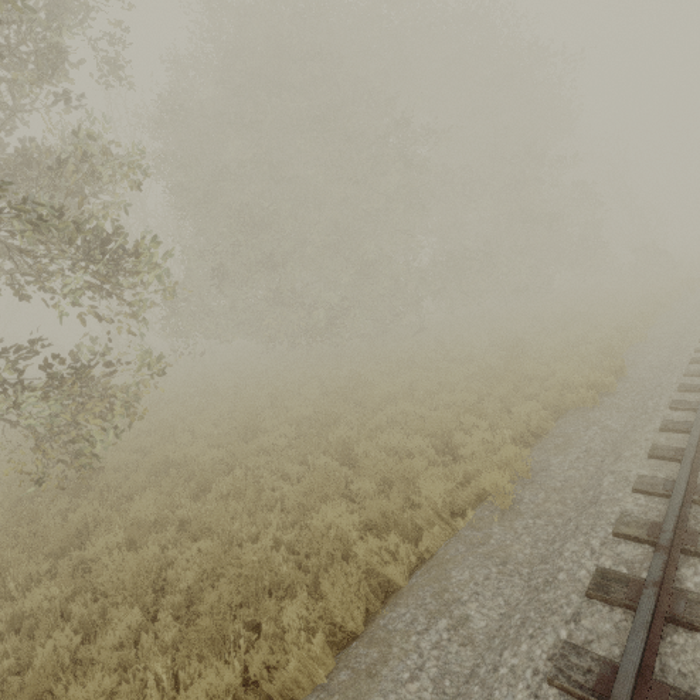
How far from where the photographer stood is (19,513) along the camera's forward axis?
781 cm

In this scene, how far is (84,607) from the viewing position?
575 centimetres

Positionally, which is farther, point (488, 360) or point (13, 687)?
point (488, 360)

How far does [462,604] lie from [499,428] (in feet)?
17.4

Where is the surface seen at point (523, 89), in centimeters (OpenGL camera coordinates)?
(999, 1508, -2536)

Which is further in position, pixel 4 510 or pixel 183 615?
pixel 4 510

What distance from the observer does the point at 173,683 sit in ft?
15.2

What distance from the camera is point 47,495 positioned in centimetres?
921

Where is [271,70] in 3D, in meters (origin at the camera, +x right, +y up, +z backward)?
(-2.93, 10.41, -15.81)

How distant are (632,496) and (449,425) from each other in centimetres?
370

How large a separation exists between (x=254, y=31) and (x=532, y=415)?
16916mm

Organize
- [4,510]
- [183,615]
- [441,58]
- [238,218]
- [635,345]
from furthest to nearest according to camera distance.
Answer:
[441,58]
[238,218]
[635,345]
[4,510]
[183,615]

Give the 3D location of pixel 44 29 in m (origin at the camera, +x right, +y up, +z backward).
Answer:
(-4.64, 4.87, -6.25)

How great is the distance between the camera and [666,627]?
3833 mm

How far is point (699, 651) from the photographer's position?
3.61 m

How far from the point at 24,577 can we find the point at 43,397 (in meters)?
2.63

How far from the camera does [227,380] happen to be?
55.6 feet

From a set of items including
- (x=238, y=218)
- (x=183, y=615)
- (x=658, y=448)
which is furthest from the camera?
(x=238, y=218)

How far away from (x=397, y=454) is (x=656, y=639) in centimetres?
574

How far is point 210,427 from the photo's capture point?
39.0 ft

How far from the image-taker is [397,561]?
19.3ft

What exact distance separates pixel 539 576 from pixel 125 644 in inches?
175

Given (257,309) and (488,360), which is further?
(257,309)
